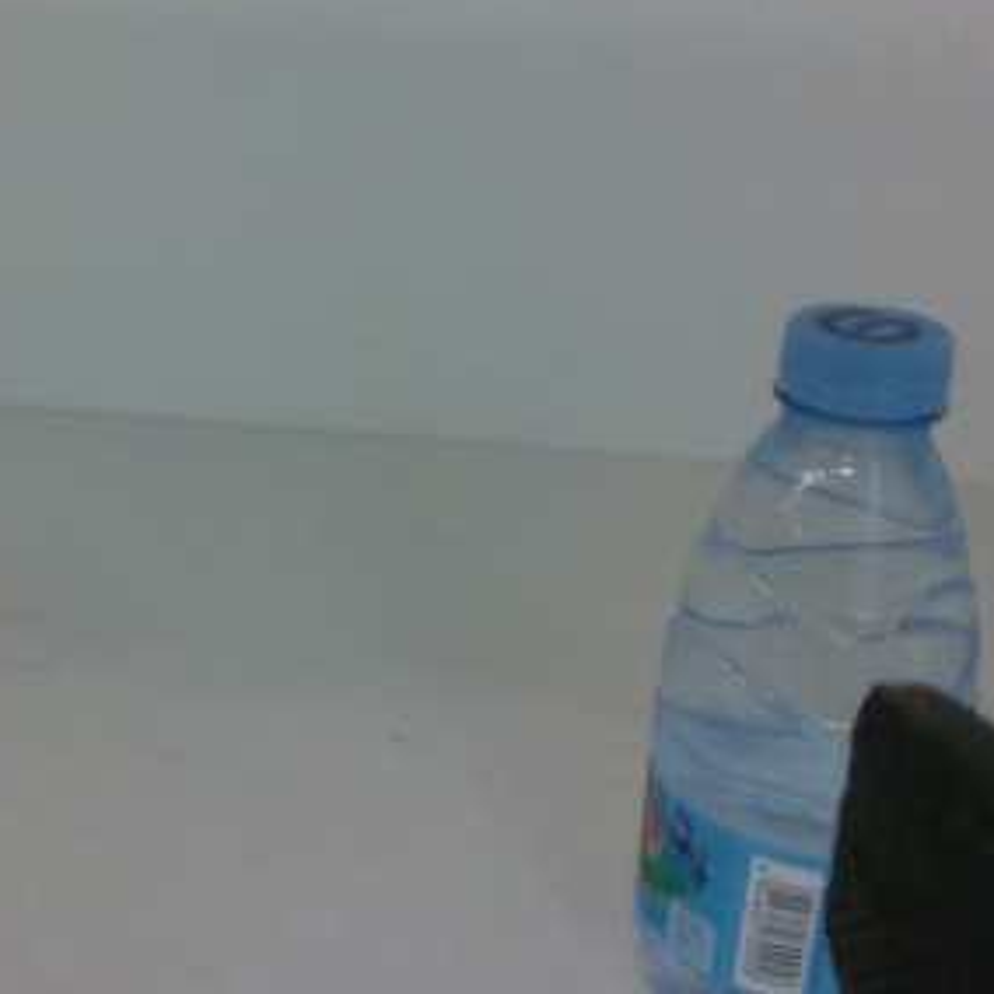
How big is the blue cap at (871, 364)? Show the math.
Physical span ≈ 3.1 cm
Endpoints: (782, 354), (949, 373)
Span in the image = √((949 − 782)² + (373 − 354)²) = 168 px
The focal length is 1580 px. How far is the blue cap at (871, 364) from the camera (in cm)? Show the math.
Distance from the camera = focal length × physical span / span in the image = 1580 × 3.1 / 168 = 29.2 cm
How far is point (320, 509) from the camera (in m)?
0.60
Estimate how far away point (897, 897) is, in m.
0.11
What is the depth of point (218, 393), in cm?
67.4
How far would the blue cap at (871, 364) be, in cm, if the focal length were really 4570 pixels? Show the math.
Distance from the camera = focal length × physical span / span in the image = 4570 × 3.1 / 168 = 84.3 cm
